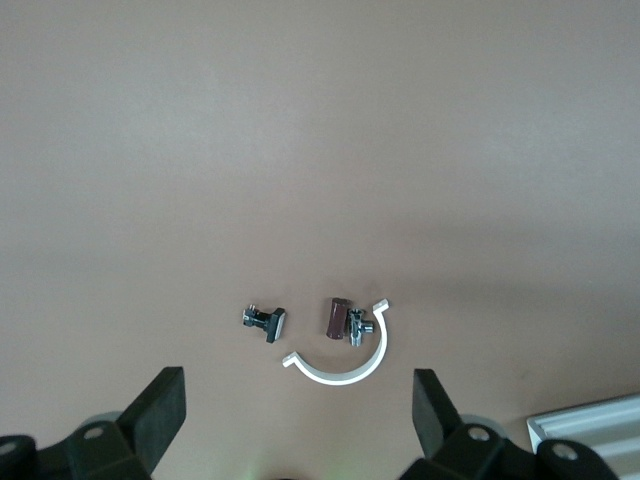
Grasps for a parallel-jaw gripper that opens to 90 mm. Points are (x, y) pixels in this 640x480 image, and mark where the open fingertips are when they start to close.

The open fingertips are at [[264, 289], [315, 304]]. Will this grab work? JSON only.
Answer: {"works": false, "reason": "misses"}

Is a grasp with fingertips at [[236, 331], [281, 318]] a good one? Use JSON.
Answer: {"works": false, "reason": "finger_hits_object"}

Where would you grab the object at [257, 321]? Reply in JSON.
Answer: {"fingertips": [[252, 332], [287, 308]]}

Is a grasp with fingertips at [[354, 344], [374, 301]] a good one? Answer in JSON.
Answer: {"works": false, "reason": "blocked"}

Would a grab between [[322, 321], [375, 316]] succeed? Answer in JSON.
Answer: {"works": false, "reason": "blocked"}

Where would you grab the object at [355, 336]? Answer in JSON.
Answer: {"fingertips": [[339, 342], [358, 302]]}

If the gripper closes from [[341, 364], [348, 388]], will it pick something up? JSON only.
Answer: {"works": true}

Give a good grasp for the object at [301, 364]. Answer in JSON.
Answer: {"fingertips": [[352, 357], [369, 381]]}

